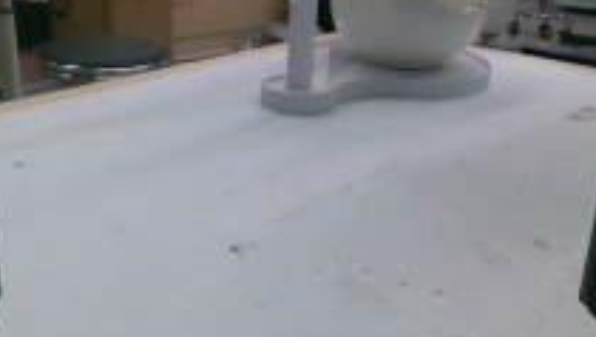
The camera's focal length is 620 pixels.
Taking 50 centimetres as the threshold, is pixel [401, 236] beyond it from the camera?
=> No
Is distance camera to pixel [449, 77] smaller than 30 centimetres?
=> No
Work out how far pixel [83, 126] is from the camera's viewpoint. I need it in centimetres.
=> Approximately 41.7 centimetres
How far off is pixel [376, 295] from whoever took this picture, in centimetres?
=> Approximately 26.4 centimetres
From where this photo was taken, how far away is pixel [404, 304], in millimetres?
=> Approximately 260 millimetres
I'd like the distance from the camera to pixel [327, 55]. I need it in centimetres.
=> Approximately 59.9 centimetres
